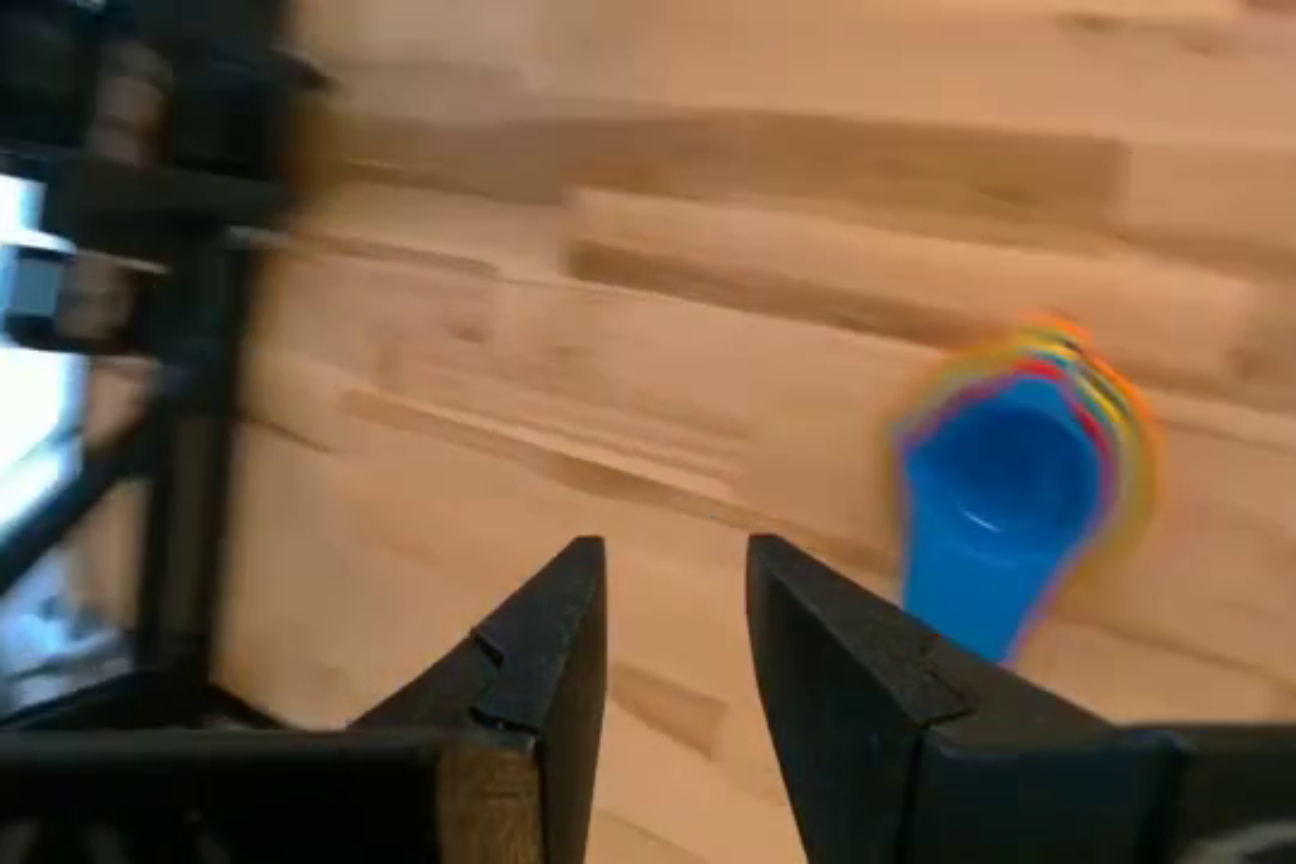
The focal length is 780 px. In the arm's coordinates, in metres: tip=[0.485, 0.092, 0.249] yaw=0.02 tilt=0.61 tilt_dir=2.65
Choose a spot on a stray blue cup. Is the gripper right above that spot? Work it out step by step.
Stray blue cup: pixel (1004, 466)
Where the gripper would land: (916, 457)
Error right in the image: about 0.026 m
Error up in the image: about -0.003 m
Image right, in the arm's axes = (cos(yaw), sin(yaw)) = (cos(0.02), sin(0.02)) = (1.000, 0.020)
Image up, in the arm's axes = (-sin(yaw), cos(yaw)) = (-0.020, 1.000)
Move = error right * image right + error up * image up = 0.026 * (1.000, 0.020) + (-0.003) * (-0.020, 1.000) = (0.026, -0.002) m
New position = tip + move = (0.485, 0.092) + (0.026, -0.002) = (0.511, 0.090) m
Distance to move = sqrt(0.026^2 + (-0.002)^2) = 0.026 m
Lined up (within 0.02 m)? 0.026 >= 0.02, so no
